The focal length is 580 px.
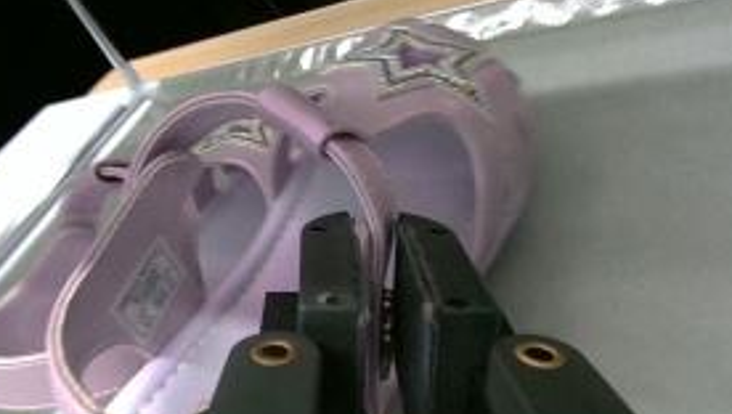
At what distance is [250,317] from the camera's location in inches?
5.46

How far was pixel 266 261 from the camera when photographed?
0.508ft

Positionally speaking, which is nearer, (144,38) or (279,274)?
(279,274)

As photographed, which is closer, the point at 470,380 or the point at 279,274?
the point at 470,380

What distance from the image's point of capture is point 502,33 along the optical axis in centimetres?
26.9

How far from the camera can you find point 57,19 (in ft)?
3.63

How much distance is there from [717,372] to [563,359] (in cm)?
8.8

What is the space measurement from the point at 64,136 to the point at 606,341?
0.43 meters

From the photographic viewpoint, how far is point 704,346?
0.14m

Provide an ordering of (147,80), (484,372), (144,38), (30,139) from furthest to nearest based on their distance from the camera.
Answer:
(144,38) > (30,139) > (147,80) > (484,372)

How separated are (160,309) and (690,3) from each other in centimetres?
21.9

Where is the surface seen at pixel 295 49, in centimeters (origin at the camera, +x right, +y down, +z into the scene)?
(-4.3, -9.6, 34.9)

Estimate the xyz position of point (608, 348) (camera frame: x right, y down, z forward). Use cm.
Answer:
(6.0, 3.6, 14.9)

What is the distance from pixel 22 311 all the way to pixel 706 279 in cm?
19.3

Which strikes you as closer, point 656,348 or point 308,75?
point 656,348

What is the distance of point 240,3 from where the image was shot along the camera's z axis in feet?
4.89

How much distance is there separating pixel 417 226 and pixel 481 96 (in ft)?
0.24

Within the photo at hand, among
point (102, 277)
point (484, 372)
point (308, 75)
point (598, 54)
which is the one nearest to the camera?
point (484, 372)

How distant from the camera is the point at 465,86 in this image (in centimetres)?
16.4

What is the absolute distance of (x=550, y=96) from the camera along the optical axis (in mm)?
225

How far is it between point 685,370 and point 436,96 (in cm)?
8.7

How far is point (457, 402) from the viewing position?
7.7 cm

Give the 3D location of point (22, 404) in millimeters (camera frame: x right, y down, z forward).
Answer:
(-88, 51, 139)
